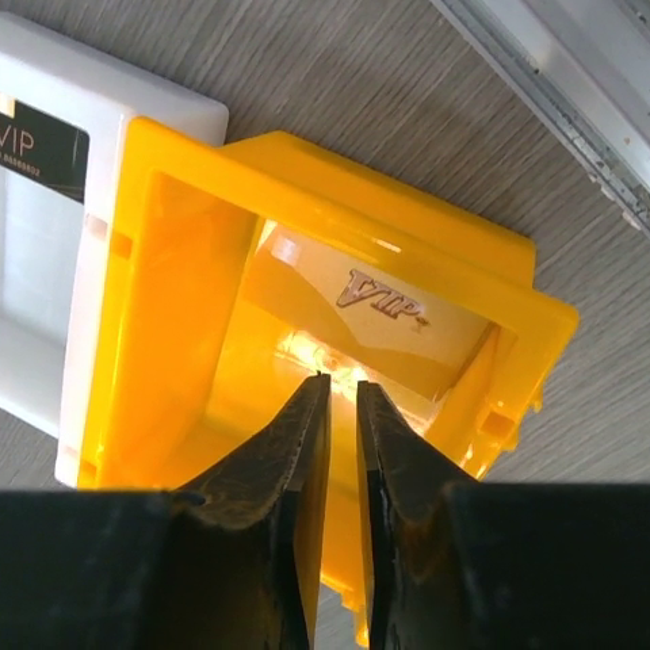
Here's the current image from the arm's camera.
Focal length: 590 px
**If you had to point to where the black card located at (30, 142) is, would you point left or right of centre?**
Left.

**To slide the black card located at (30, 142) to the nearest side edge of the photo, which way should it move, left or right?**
Left.

